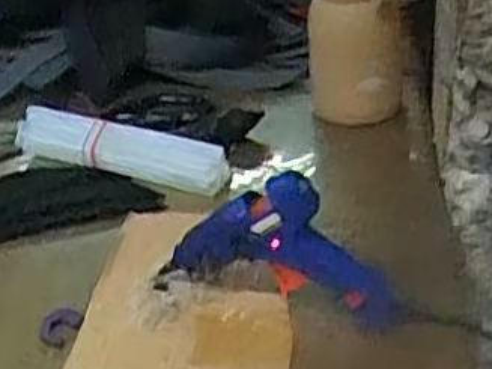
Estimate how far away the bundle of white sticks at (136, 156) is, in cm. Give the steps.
Edge pixels: (18, 125), (231, 174)
Real size ≈ 17.3 cm
Apparent size = √((231 - 18)² + (174 - 125)²) = 219 px
Focal length ≈ 890 px
Distance = focal length × real size / apparent size = 890 × 17.3 / 219 = 70.3 cm
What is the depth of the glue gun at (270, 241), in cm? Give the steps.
Edge pixels: (171, 255), (402, 309)
Real size ≈ 13.9 cm
Apparent size = √((402 - 171)² + (309 - 255)²) = 237 px
Distance = focal length × real size / apparent size = 890 × 13.9 / 237 = 52.2 cm
